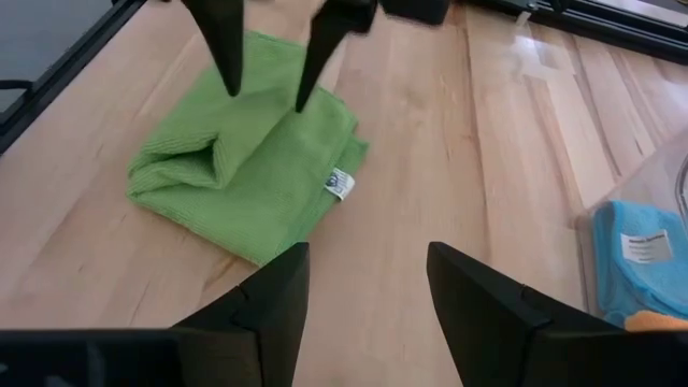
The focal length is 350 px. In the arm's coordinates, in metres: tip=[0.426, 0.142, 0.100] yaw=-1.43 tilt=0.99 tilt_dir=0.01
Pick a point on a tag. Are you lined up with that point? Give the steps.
Tag: at (646, 248)
Going straight down, the gripper lands at: (324, 339)
Error right in the image ≈ 0.224 m
Error up in the image ≈ 0.063 m
Image right, in the arm's axes = (cos(yaw), sin(yaw)) = (cos(-1.43), sin(-1.43)) = (0.140, -0.990)
Image up, in the arm's axes = (-sin(yaw), cos(yaw)) = (0.990, 0.140)
Move = error right × image right + error up × image up = 0.224 × (0.140, -0.990) + 0.063 × (0.990, 0.140) = (0.094, -0.213) m
New position = tip + move = (0.426, 0.142) + (0.094, -0.213) = (0.520, -0.071) m
Distance to move = √(0.094² + (-0.213)²) = 0.233 m
Lined up (within 0.02 m)? 0.233 ≥ 0.02, so no
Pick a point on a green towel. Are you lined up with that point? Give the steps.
Green towel: at (232, 166)
Going straight down, the gripper lands at: (324, 339)
Error right in the image ≈ -0.064 m
Error up in the image ≈ 0.094 m
Image right, in the arm's axes = (cos(yaw), sin(yaw)) = (cos(-1.43), sin(-1.43)) = (0.140, -0.990)
Image up, in the arm's axes = (-sin(yaw), cos(yaw)) = (0.990, 0.140)
Move = error right × image right + error up × image up = -0.064 × (0.140, -0.990) + 0.094 × (0.990, 0.140) = (0.084, 0.077) m
New position = tip + move = (0.426, 0.142) + (0.084, 0.077) = (0.510, 0.219) m
Distance to move = √(0.084² + 0.077²) = 0.114 m
Lined up (within 0.02 m)? 0.114 ≥ 0.02, so no
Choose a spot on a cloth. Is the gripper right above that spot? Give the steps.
Cloth: at (646, 320)
Going straight down, the gripper lands at: (324, 339)
Error right in the image ≈ 0.181 m
Error up in the image ≈ 0.009 m
Image right, in the arm's axes = (cos(yaw), sin(yaw)) = (cos(-1.43), sin(-1.43)) = (0.140, -0.990)
Image up, in the arm's axes = (-sin(yaw), cos(yaw)) = (0.990, 0.140)
Move = error right × image right + error up × image up = 0.181 × (0.140, -0.990) + 0.009 × (0.990, 0.140) = (0.034, -0.178) m
New position = tip + move = (0.426, 0.142) + (0.034, -0.178) = (0.460, -0.036) m
Distance to move = √(0.034² + (-0.178)²) = 0.181 m
Lined up (within 0.02 m)? 0.181 ≥ 0.02, so no
